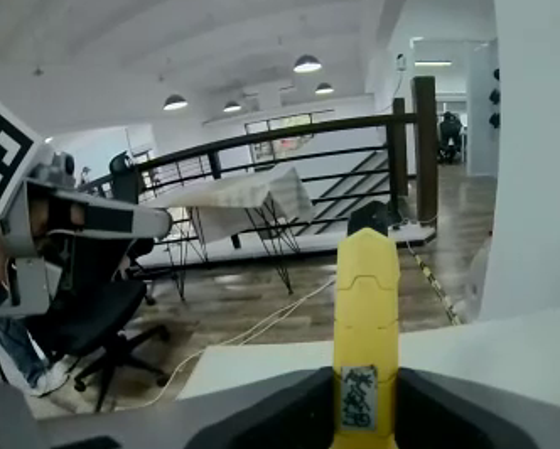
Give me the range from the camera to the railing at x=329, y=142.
2.14 metres

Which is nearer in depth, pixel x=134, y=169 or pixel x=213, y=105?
pixel x=134, y=169

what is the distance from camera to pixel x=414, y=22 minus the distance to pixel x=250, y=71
-1.78 metres

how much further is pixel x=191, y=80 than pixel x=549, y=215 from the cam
5.05 metres

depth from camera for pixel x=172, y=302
2.01 metres

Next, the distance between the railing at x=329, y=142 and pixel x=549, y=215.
1.91 metres

